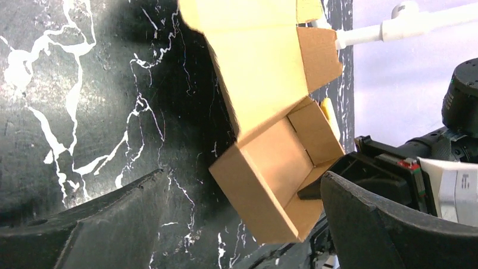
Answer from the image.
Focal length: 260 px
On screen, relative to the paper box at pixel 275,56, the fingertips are lower.
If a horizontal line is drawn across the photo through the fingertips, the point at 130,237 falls below it.
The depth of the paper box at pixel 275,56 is 10.3 in.
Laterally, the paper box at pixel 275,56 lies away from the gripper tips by 1.2 in right.
